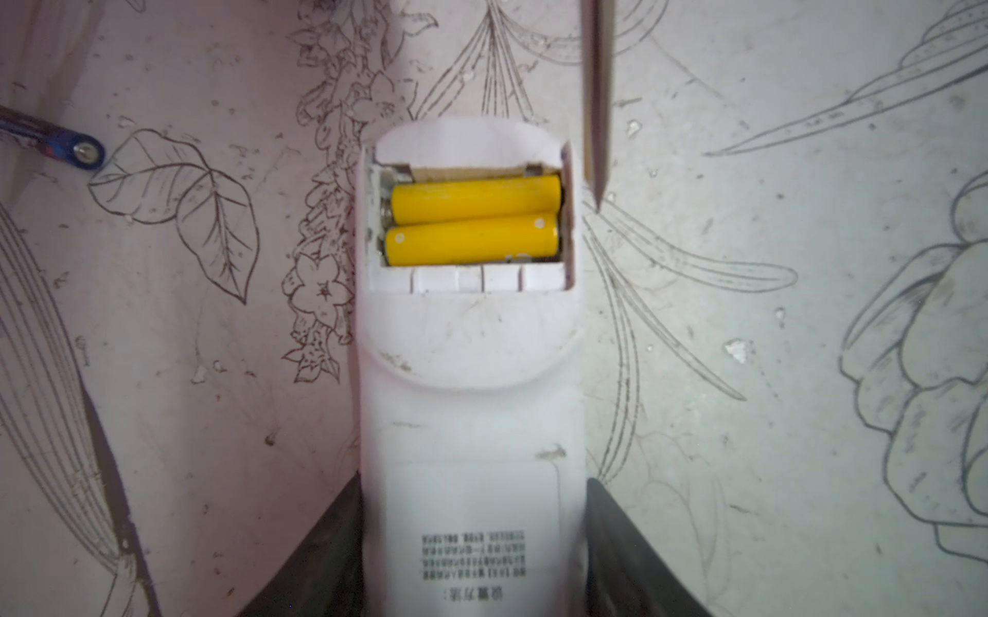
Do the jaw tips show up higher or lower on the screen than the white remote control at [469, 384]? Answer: Lower.
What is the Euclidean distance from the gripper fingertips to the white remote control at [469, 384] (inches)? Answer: About 1.4 in.
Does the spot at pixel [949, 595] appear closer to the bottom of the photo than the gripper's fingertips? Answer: Yes.
